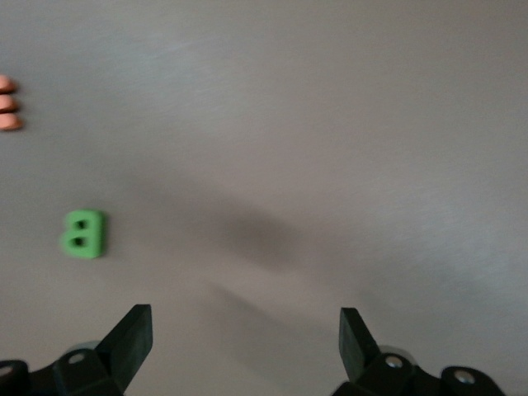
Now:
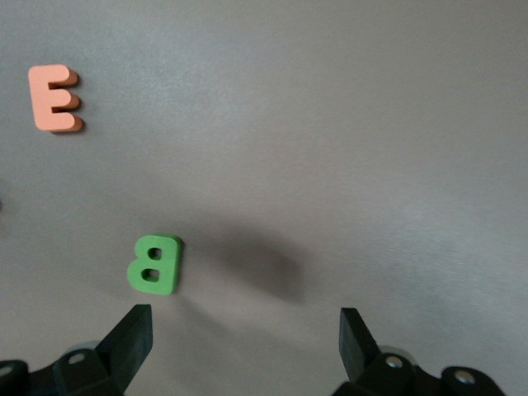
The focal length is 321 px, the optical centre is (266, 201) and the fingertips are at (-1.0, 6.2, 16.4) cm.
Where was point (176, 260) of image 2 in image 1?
[100, 231]
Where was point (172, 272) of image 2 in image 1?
[98, 240]
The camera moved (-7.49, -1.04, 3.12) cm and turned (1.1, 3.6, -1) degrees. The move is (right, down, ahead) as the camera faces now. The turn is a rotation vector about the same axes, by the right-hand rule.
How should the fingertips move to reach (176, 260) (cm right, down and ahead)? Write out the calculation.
In image 1: (100, 231)
Lens distortion: small
Corrected for the turn = (100, 231) rotated by (-1.1, -3.6, 1) degrees = (73, 235)
Shift in x = 73 − 176 = -103 px
Pixels from centre = 73 − 266 = -193 px
Depth = (focal length × move right − pixels from centre × move ahead) / shift = (321 × (-7.49) − (-193) × 3.12) / (-103) = (-2404.29 − (-602.16)) / (-103) = -1802.13 / (-103) = 17.5 cm
Right of the camera = (x − centre x) × depth / focal length = (176 − 266) × 17.5 / 321 = -4.9 cm
Down from the camera = (y − centre y) × depth / focal length = (260 − 201) × 17.5 / 321 = 3.2 cm
Offset = (right, down, depth) − fingertips = (-4.9, 3.2, 17.5) − (-1.0, 6.2, 16.4) = (-3.9, -3.0, 1.1) cm
Between the fingers? no
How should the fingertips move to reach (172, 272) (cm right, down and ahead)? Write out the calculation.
In image 1: (98, 240)
Lens distortion: small
Corrected for the turn = (98, 240) rotated by (-1.1, -3.6, 1) degrees = (70, 245)
Shift in x = 70 − 172 = -102 px
Pixels from centre = 70 − 266 = -196 px
Depth = (focal length × move right − pixels from centre × move ahead) / shift = (321 × (-7.49) − (-196) × 3.12) / (-102) = (-2404.29 − (-611.52)) / (-102) = -1792.77 / (-102) = 17.6 cm
Right of the camera = (x − centre x) × depth / focal length = (172 − 266) × 17.6 / 321 = -5.2 cm
Down from the camera = (y − centre y) × depth / focal length = (272 − 201) × 17.6 / 321 = 3.9 cm
Offset = (right, down, depth) − fingertips = (-5.2, 3.9, 17.6) − (-1.0, 6.2, 16.4) = (-4.2, -2.3, 1.2) cm
Between the fingers? no
